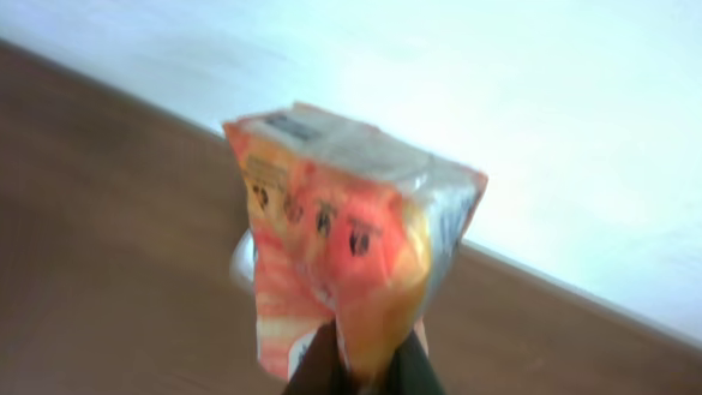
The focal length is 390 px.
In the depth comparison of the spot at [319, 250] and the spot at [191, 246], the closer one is the spot at [319, 250].
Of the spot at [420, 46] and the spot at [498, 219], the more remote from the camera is the spot at [498, 219].
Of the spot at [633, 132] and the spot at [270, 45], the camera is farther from the spot at [270, 45].
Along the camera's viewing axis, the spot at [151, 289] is 36 cm out.
